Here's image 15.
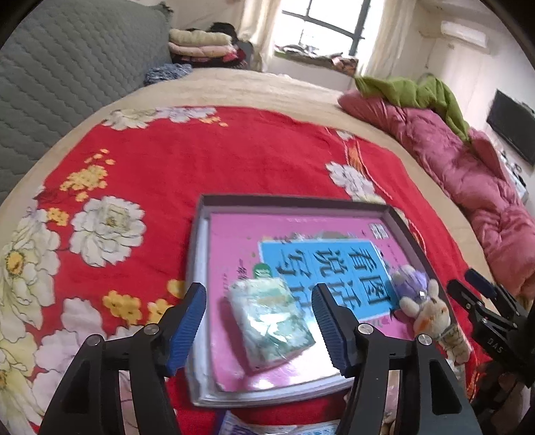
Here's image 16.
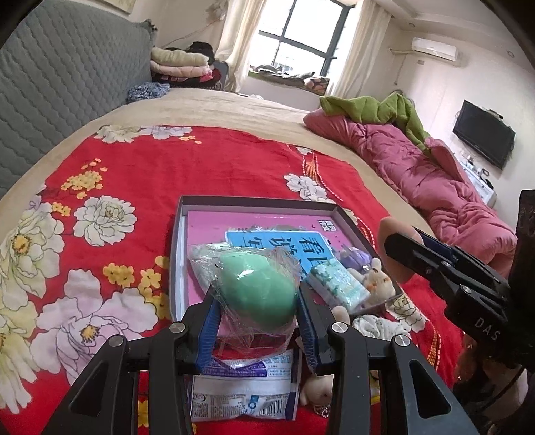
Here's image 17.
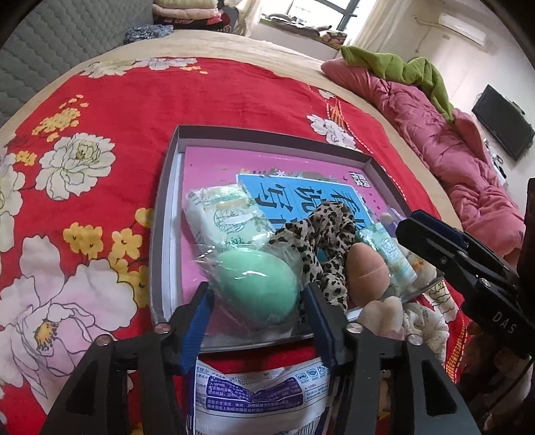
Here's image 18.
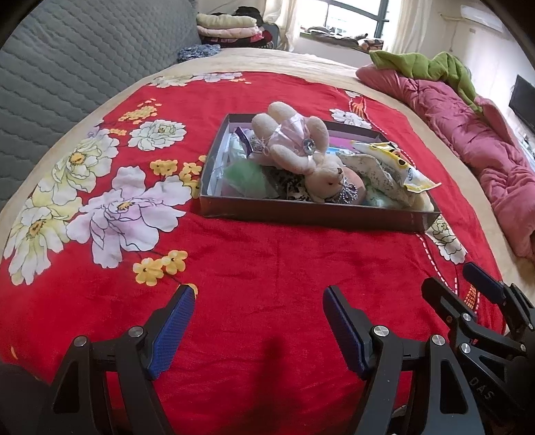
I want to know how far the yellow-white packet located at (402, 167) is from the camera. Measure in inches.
Estimated at 7.8 inches.
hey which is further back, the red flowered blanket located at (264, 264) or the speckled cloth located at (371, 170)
It's the speckled cloth.
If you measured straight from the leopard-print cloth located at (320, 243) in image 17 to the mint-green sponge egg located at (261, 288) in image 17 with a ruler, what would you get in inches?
Looks like 3.0 inches.
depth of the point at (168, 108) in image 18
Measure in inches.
It's 15.3 inches away.
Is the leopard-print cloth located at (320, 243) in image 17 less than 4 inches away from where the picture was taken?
no
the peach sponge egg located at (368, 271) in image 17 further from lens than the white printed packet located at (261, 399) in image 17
yes
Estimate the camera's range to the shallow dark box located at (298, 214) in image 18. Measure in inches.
8.3 inches or so.
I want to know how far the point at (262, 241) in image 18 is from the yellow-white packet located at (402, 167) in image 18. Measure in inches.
~6.9 inches
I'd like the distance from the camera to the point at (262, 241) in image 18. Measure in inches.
The depth is 8.0 inches.
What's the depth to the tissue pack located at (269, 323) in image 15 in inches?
It's roughly 6.0 inches from the lens.
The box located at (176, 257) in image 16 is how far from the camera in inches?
Somewhere near 9.4 inches.
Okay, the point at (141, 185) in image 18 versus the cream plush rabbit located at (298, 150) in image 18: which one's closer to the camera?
It looks like the cream plush rabbit located at (298, 150) in image 18 is nearer.
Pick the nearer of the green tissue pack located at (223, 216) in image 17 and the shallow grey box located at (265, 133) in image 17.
The green tissue pack, I think.
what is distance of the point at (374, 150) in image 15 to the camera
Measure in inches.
Estimated at 21.6 inches.
